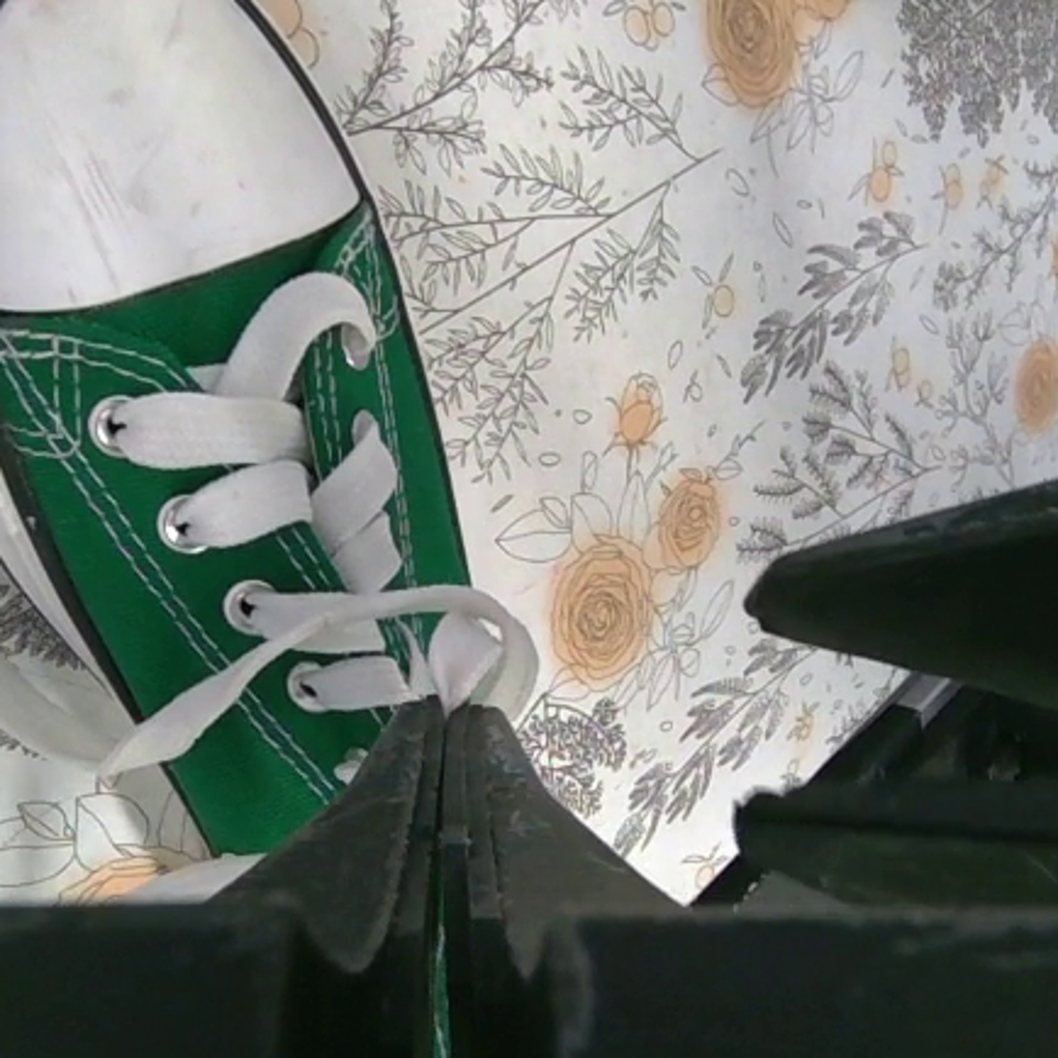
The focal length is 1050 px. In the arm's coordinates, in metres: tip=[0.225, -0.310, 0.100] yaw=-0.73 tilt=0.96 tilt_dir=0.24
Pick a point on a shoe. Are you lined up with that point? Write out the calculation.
Shoe: pixel (147, 330)
Going straight down, the gripper lands at: (342, 691)
Error right in the picture ≈ -0.026 m
Error up in the picture ≈ 0.057 m
Picture right, in the arm's axes = (cos(yaw), sin(yaw)) = (cos(-0.73), sin(-0.73)) = (0.745, -0.667)
Picture up, in the arm's axes = (-sin(yaw), cos(yaw)) = (0.667, 0.745)
Move = error right × picture right + error up × picture up = -0.026 × (0.745, -0.667) + 0.057 × (0.667, 0.745) = (0.019, 0.060) m
Goal = tip + move = (0.225, -0.310) + (0.019, 0.060) = (0.244, -0.250) m
Length of the move = √(0.019² + 0.060²) = 0.063 m
Lined up (within 0.02 m)? 0.063 ≥ 0.02, so no
